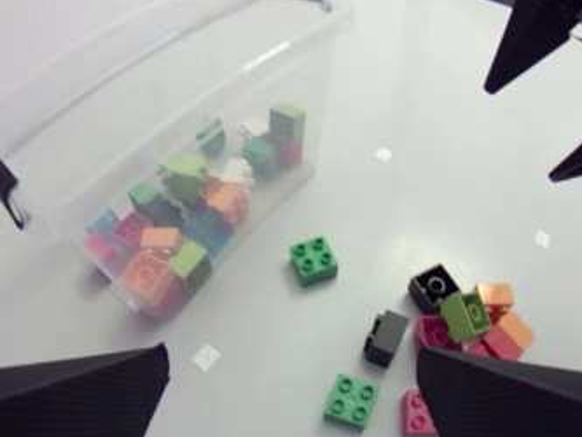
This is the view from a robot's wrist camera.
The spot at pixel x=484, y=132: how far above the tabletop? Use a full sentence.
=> Relative to the tabletop, the height of the spot at pixel x=484, y=132 is 0.0 cm.
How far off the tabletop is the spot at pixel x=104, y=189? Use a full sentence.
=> The spot at pixel x=104, y=189 is 17.1 cm above the tabletop.
